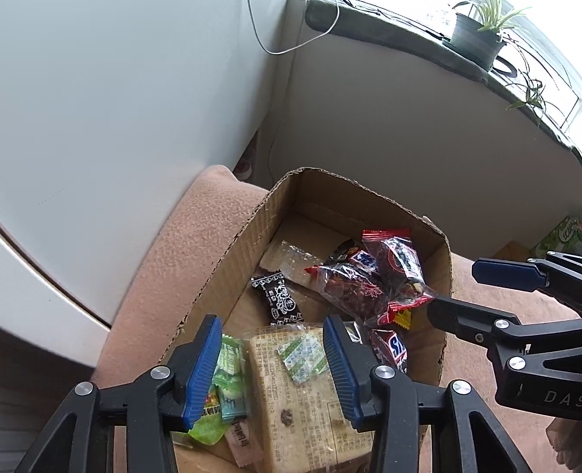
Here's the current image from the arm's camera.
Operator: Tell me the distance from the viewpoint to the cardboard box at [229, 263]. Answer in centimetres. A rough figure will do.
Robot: 18 centimetres
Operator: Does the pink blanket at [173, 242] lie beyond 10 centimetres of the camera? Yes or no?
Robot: yes
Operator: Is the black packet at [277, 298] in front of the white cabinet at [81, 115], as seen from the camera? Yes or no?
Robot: no
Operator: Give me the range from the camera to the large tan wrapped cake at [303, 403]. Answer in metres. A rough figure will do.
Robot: 0.15 metres
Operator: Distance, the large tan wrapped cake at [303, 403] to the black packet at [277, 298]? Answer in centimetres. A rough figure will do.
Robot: 9 centimetres
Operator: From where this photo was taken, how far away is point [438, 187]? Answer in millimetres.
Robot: 701 millimetres
